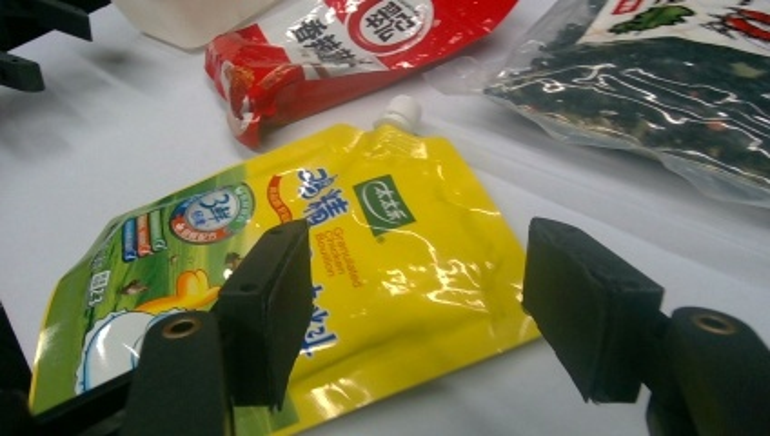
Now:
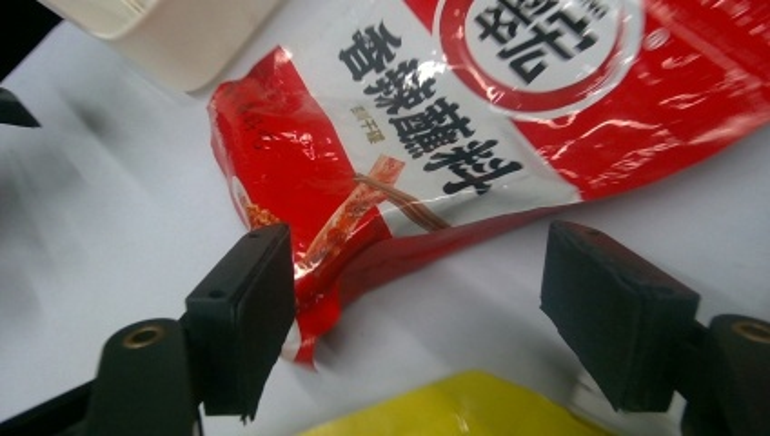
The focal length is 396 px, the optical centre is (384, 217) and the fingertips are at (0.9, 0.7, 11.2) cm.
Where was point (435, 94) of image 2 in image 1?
[340, 47]
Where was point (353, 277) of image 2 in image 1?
[284, 107]
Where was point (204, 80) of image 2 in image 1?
[202, 42]
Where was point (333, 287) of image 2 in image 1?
[272, 104]
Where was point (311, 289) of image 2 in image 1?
[261, 96]
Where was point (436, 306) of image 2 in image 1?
[329, 123]
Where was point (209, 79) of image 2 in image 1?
[206, 42]
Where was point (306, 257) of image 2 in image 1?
[260, 82]
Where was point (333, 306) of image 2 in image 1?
[269, 115]
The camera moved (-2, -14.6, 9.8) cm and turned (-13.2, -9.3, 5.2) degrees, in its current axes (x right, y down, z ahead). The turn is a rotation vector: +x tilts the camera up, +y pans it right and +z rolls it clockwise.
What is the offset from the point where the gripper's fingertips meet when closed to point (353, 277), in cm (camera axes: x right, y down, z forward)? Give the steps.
In image 1: (284, 107)
Lens distortion: small
Without the rotation = (284, 107) rotated by (13.2, 9.3, -5.2) degrees = (330, 13)
Disparity in y = 13 - 277 = -264 px
Pixels from centre = 13 - 217 = -204 px
Depth = (focal length · move down - pixels from centre · move ahead) / disparity = (396 · (-14.6) - (-204) · 9.8) / (-264) = (-5781.6 - (-1999.2)) / (-264) = -3782.4 / (-264) = 14.3 cm
Right of the camera = (x - centre x) · depth / focal length = (353 - 384) · 14.3 / 396 = -1.1 cm
Down from the camera = (y - centre y) · depth / focal length = (277 - 217) · 14.3 / 396 = 2.2 cm
From the fingertips = (right, down, depth) - fingertips = (-1.1, 2.2, 14.3) - (0.9, 0.7, 11.2) = (-2.0, 1.5, 3.1) cm
Between the fingers? no
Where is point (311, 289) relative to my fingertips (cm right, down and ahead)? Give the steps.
In image 1: (261, 96)
Lens distortion: small
Without the rotation = (261, 96) rotated by (13.2, 9.3, -5.2) degrees = (305, 4)
Disparity in y = 4 - 289 = -285 px
Pixels from centre = 4 - 217 = -213 px
Depth = (focal length · move down - pixels from centre · move ahead) / disparity = (396 · (-14.6) - (-213) · 9.8) / (-285) = (-5781.6 - (-2087.4)) / (-285) = -3694.2 / (-285) = 13.0 cm
Right of the camera = (x - centre x) · depth / focal length = (311 - 384) · 13.0 / 396 = -2.4 cm
Down from the camera = (y - centre y) · depth / focal length = (289 - 217) · 13.0 / 396 = 2.4 cm
From the fingertips = (right, down, depth) - fingertips = (-2.4, 2.4, 13.0) - (0.9, 0.7, 11.2) = (-3.3, 1.7, 1.8) cm
Between the fingers? no
